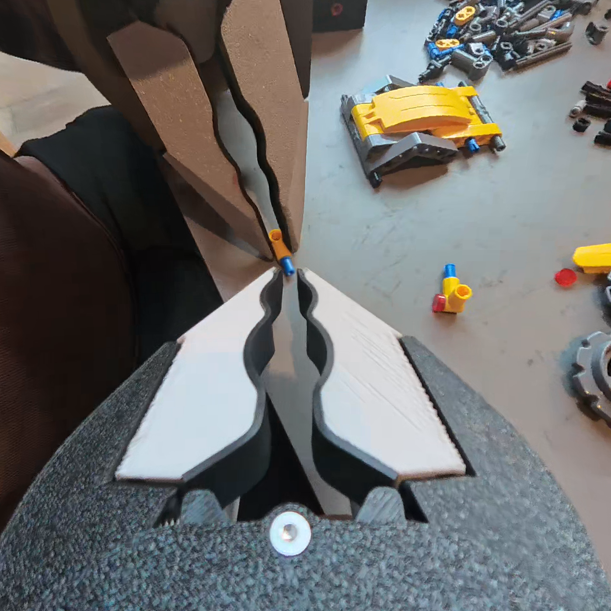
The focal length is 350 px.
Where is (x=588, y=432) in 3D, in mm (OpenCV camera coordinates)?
(113, 50, 144)

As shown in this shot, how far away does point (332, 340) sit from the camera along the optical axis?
0.316ft

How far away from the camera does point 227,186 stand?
0.485 ft

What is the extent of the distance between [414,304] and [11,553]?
154 millimetres

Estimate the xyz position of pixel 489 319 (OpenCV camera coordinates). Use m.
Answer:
(0.084, 0.006, 0.164)

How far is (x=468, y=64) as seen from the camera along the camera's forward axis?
227 millimetres

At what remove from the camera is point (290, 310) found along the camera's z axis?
6.53 inches

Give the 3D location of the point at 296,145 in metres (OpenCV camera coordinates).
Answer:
(-0.004, -0.068, 0.149)

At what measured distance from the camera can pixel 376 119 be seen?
19.1 cm

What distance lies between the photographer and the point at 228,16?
0.422ft

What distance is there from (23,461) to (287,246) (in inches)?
6.35

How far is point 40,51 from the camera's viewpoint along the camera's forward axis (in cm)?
21.5

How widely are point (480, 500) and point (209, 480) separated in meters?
0.047

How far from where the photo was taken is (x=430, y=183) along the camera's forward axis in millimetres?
196

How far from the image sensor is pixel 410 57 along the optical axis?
0.238 meters

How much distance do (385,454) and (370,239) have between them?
0.430 ft
